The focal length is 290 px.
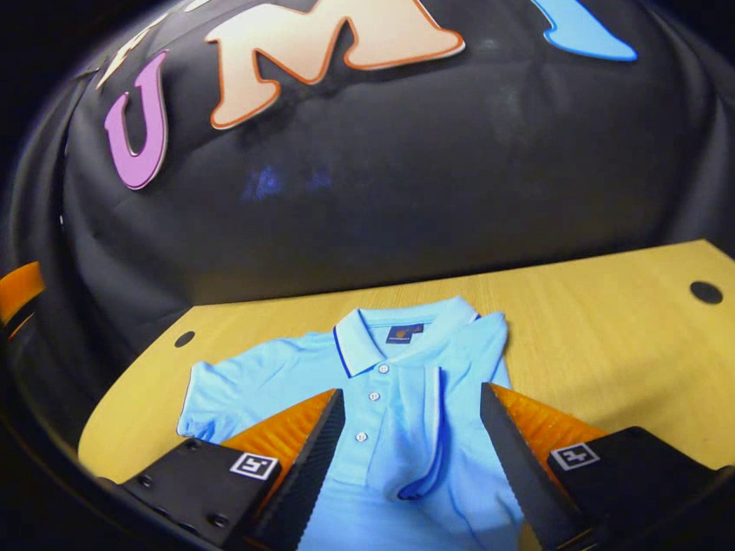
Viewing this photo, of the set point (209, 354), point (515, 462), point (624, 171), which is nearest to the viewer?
point (515, 462)

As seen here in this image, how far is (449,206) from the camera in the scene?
31.8 cm

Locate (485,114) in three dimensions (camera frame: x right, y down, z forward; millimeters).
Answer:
(125, -209, 242)

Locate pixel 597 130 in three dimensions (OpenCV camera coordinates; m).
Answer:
(0.275, -0.210, 0.208)

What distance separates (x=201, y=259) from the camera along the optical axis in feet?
1.463

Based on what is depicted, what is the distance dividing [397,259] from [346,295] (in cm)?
10.4

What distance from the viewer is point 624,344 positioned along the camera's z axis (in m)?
0.161

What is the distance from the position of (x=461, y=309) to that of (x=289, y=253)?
26.2cm

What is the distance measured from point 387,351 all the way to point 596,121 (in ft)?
1.360

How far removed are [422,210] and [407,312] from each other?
144 millimetres

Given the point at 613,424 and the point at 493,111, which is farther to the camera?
the point at 493,111

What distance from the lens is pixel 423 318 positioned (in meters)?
0.314

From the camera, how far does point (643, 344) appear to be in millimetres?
148

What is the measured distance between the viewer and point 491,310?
28.3cm

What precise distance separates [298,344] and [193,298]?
0.331m

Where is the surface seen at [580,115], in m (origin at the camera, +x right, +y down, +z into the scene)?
(0.247, -0.225, 0.205)

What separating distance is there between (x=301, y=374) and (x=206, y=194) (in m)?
0.333

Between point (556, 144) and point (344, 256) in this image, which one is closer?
point (556, 144)

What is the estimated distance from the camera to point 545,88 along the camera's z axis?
20.1 centimetres

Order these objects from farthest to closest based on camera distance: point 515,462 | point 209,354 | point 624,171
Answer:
point 209,354 → point 624,171 → point 515,462

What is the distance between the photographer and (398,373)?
23.9 centimetres

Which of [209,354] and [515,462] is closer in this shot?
[515,462]

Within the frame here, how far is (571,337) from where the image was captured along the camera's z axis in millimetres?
200
